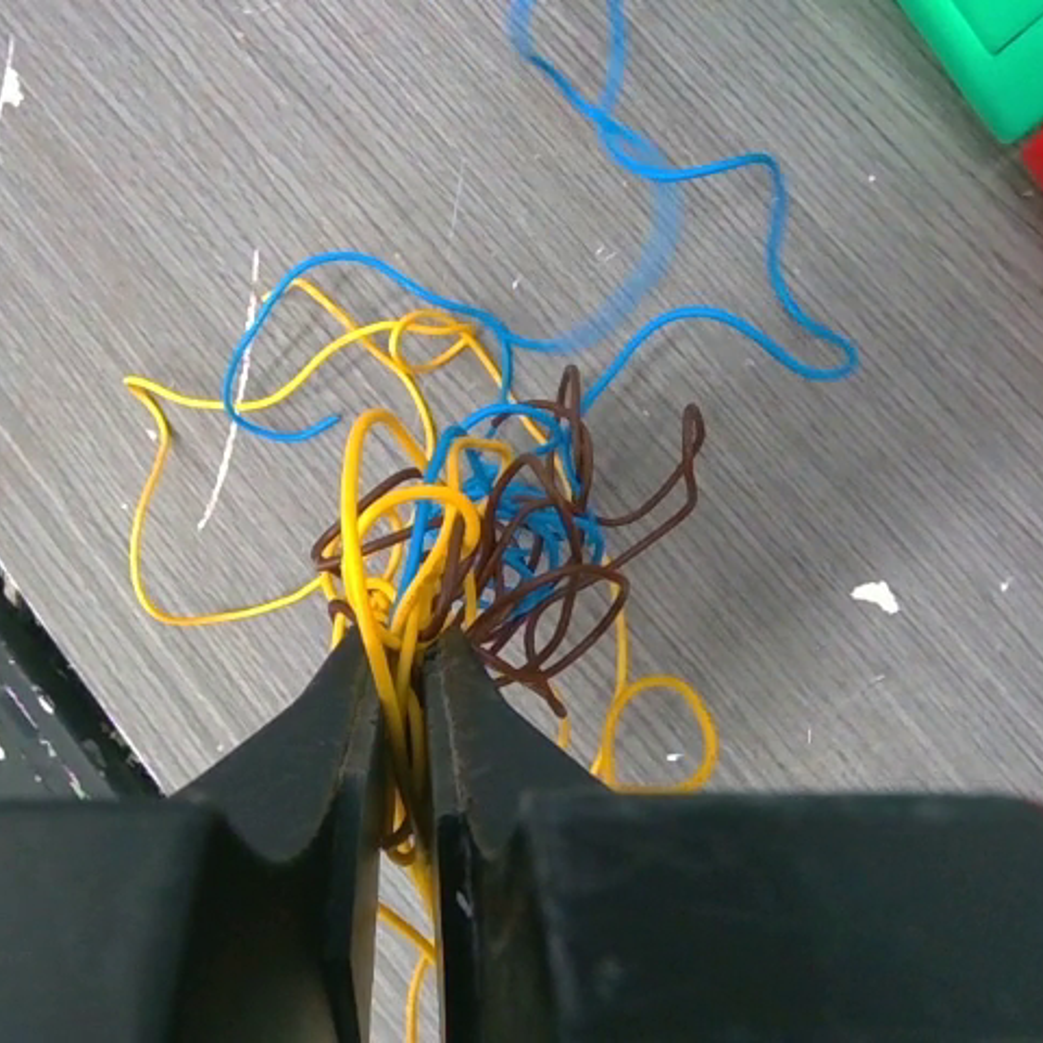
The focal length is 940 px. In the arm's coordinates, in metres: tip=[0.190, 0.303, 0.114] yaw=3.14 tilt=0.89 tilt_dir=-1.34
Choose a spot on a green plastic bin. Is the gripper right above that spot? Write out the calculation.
Green plastic bin: at (1031, 53)
Where the gripper would land: (513, 595)
Offset right in the image ≈ 0.106 m
Offset up in the image ≈ 0.106 m
Image right, in the arm's axes = (cos(yaw), sin(yaw)) = (cos(3.14), sin(3.14)) = (-1.000, 0.002)
Image up, in the arm's axes = (-sin(yaw), cos(yaw)) = (-0.002, -1.000)
Move = offset right · image right + offset up · image up = 0.106 · (-1.000, 0.002) + 0.106 · (-0.002, -1.000) = (-0.106, -0.106) m
Target = tip + move = (0.190, 0.303) + (-0.106, -0.106) = (0.084, 0.197) m
Distance to move = √((-0.106)² + (-0.106)²) = 0.150 m
Lined up (within 0.02 m)? 0.150 ≥ 0.02, so no
